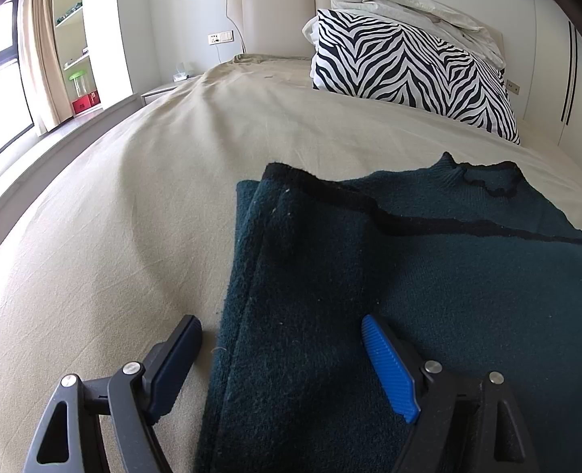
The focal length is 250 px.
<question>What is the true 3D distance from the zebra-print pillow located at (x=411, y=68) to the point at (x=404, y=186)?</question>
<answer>About 18.3 inches.</answer>
